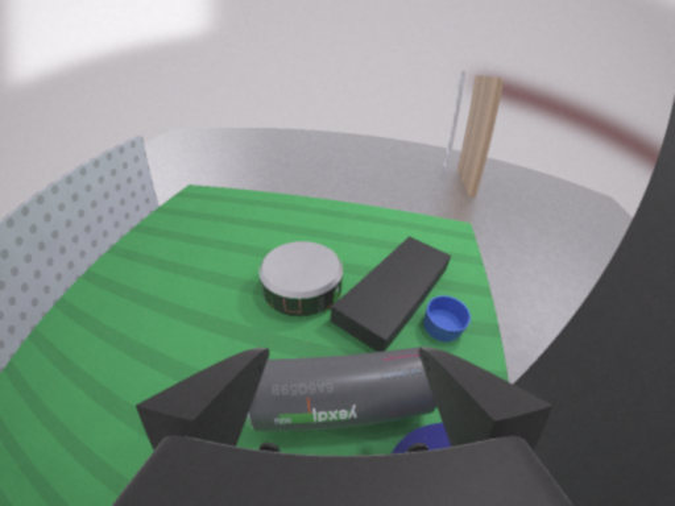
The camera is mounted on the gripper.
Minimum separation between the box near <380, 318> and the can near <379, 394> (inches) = 0.7 in
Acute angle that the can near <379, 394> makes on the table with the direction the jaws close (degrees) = 8 deg
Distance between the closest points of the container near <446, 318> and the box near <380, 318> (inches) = 0.4 in
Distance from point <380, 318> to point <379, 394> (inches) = 3.5 in
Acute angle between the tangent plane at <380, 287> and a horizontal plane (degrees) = 0 deg
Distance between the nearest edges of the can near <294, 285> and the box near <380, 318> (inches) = 0.4 in
